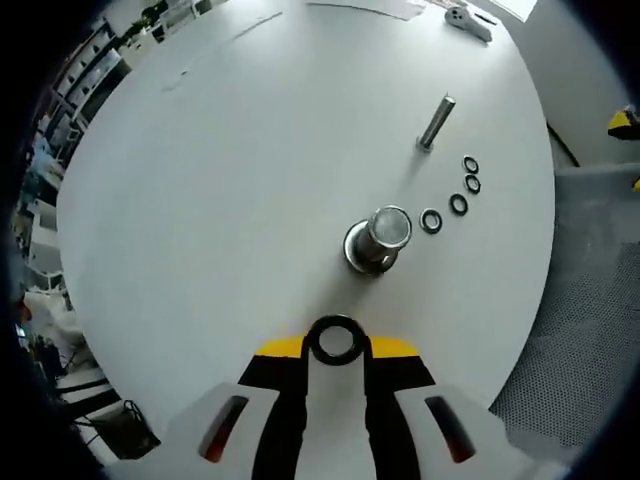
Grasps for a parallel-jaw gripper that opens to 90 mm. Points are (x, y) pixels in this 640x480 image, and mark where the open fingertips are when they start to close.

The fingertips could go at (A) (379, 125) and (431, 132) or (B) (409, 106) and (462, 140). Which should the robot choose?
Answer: B

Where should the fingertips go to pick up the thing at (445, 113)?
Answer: [[432, 106], [440, 147]]

